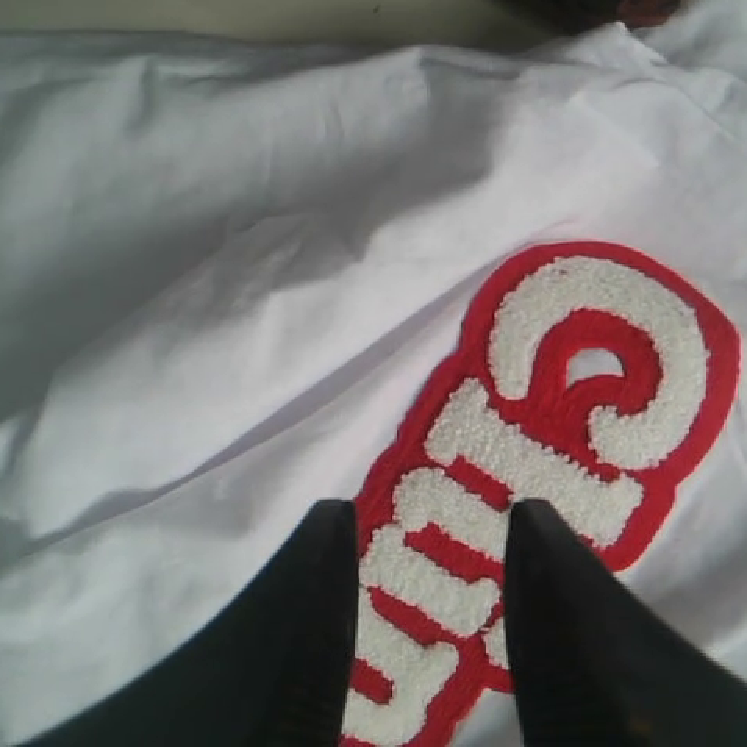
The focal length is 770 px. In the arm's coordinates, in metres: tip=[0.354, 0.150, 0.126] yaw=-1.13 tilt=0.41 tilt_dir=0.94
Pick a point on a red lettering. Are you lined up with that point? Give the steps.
Red lettering: pixel (557, 419)
Where the gripper would land: (503, 440)
Gap right in the picture ≈ 0.018 m
Gap up in the picture ≈ 0.007 m
Picture right, in the arm's axes = (cos(yaw), sin(yaw)) = (cos(-1.13), sin(-1.13)) = (0.427, -0.904)
Picture up, in the arm's axes = (-sin(yaw), cos(yaw)) = (0.904, 0.427)
Move = gap right × picture right + gap up × picture up = 0.018 × (0.427, -0.904) + 0.007 × (0.904, 0.427) = (0.014, -0.013) m
Goal = tip + move = (0.354, 0.150) + (0.014, -0.013) = (0.368, 0.137) m
Length of the move = √(0.014² + (-0.013)²) = 0.019 m
Lined up (within 0.02 m)? 0.019 < 0.02, so yes
